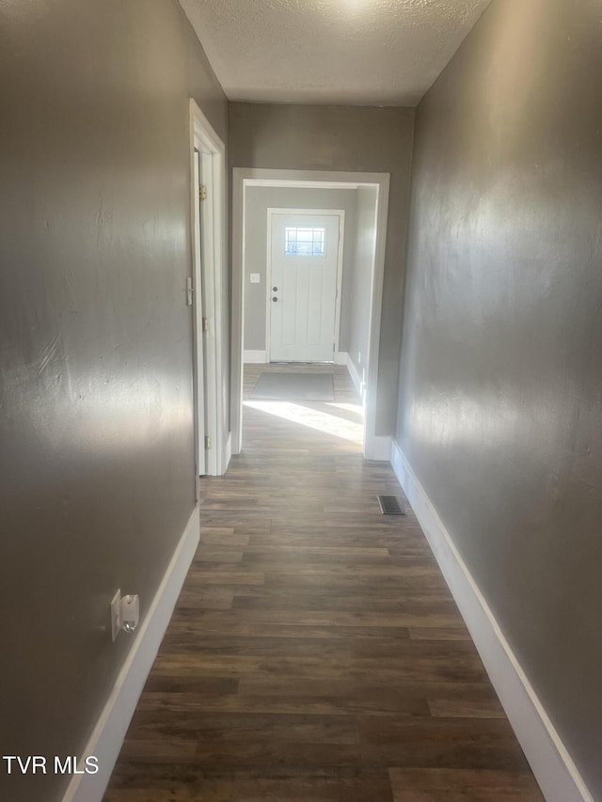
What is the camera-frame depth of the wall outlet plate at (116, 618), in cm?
156.9
